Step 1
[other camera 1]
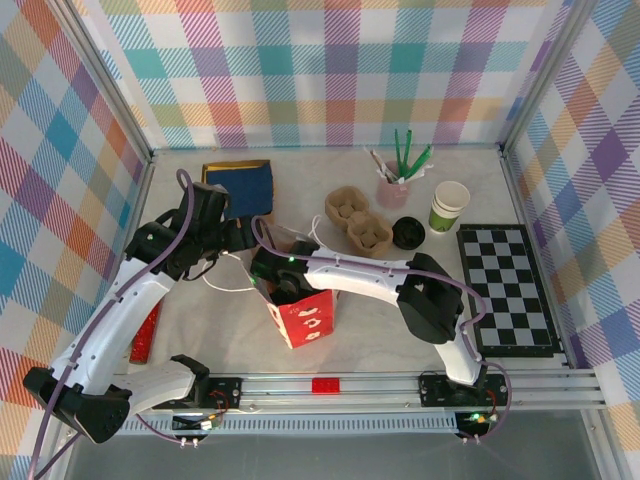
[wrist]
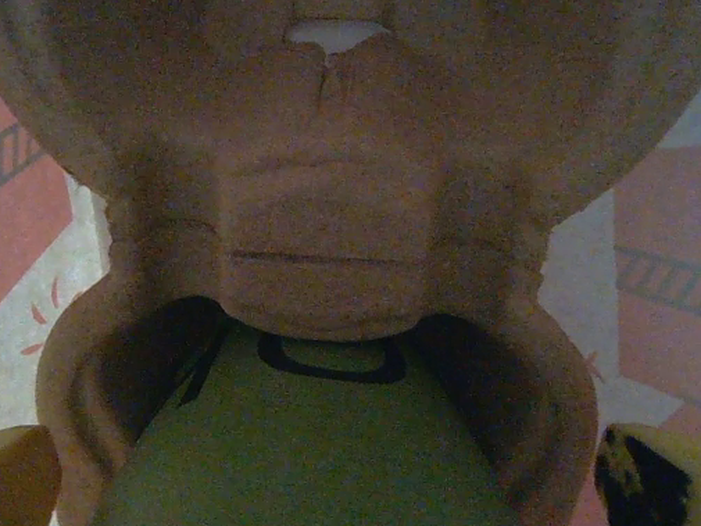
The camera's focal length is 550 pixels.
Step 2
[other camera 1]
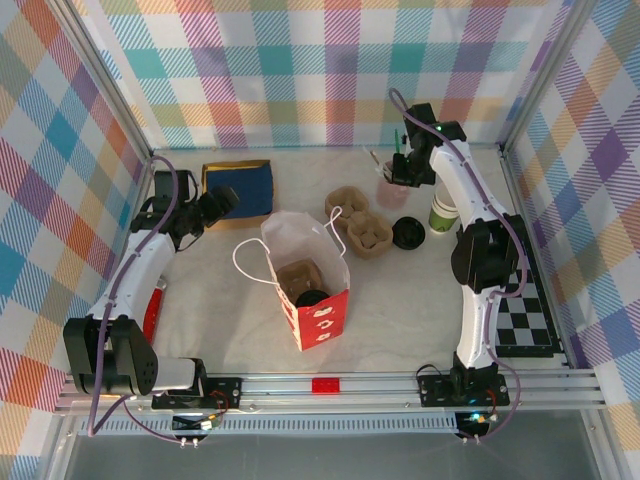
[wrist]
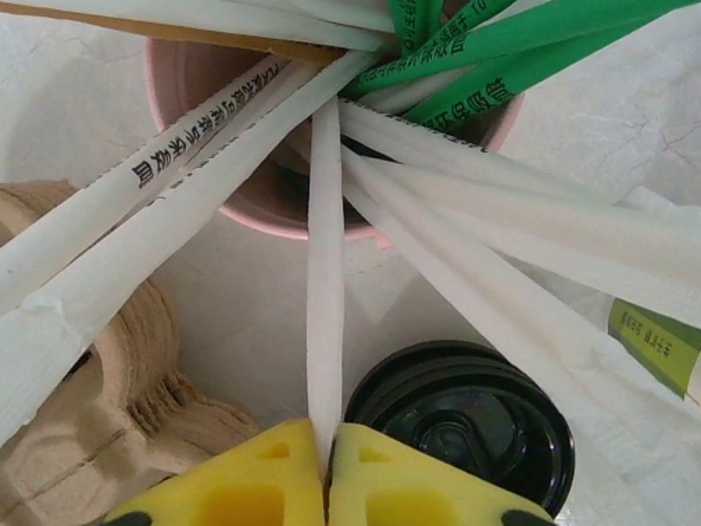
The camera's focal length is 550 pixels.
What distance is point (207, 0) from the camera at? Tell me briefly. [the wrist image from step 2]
From the lens, point (207, 0) is about 12.6 centimetres away.
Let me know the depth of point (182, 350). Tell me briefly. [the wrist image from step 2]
Measured from the camera, point (182, 350) is 26.8 centimetres away.
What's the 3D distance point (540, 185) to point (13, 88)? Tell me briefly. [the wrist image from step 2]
The estimated distance from point (13, 88) to point (540, 185) is 26.4 centimetres.
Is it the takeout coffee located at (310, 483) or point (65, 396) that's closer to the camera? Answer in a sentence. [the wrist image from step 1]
Measured from the camera, the closer of the takeout coffee located at (310, 483) and point (65, 396) is the takeout coffee located at (310, 483).
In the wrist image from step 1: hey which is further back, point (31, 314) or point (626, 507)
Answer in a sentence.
Of point (31, 314) and point (626, 507), the one with the larger depth is point (31, 314).
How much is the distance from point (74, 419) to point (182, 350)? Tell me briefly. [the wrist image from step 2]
From point (74, 419) to point (182, 350) it is 8.3 centimetres.
